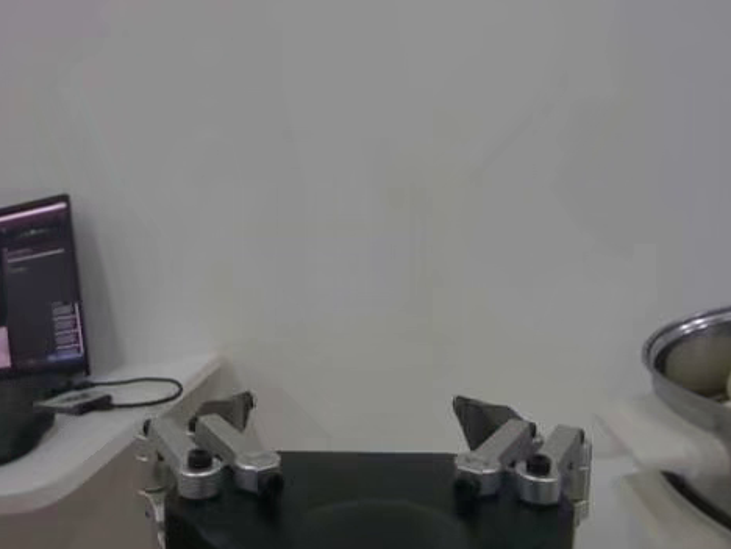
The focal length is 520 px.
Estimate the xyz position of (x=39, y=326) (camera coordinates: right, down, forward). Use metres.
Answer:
(-0.455, 0.072, 0.686)

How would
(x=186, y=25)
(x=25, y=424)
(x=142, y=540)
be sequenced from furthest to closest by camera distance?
1. (x=142, y=540)
2. (x=186, y=25)
3. (x=25, y=424)

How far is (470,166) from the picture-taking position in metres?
0.651

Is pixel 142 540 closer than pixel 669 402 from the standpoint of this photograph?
No

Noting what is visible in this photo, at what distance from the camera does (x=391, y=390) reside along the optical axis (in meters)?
0.686

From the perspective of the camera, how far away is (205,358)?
0.687 m

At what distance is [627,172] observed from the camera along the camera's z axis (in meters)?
0.631

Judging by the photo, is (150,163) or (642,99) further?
(150,163)

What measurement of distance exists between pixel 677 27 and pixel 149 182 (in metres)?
0.681

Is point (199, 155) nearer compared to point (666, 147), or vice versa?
point (666, 147)

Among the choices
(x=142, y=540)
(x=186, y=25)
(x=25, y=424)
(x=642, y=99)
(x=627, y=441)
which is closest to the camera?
(x=627, y=441)

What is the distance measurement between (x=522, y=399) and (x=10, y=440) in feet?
1.856

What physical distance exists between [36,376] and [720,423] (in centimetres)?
76.4

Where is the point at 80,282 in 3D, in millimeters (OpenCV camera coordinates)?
(-397, 11, 691)

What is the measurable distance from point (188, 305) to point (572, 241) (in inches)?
20.14

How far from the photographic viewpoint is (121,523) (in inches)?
29.61

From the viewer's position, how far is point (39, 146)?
718 mm

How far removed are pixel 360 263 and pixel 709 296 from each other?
1.377ft

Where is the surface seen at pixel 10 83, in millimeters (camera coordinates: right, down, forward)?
(-517, -277, 716)

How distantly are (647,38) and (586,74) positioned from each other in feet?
0.245

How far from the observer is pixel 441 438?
684 mm

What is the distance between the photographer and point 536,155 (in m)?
0.641

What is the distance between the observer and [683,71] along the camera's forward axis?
615 mm
